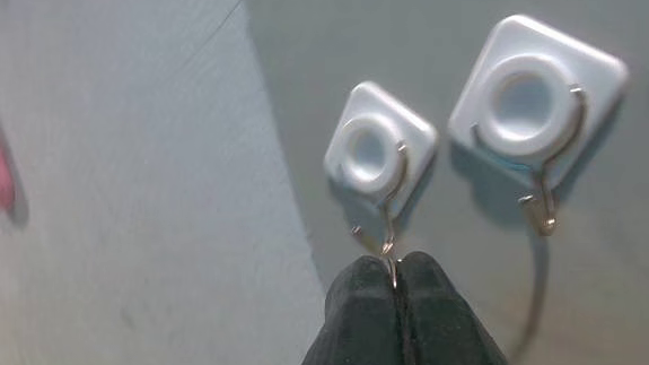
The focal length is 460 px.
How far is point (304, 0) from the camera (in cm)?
19.6
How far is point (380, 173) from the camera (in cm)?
18.1
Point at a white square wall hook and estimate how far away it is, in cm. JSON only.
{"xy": [540, 93], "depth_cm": 13.7}
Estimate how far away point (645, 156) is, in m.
0.128
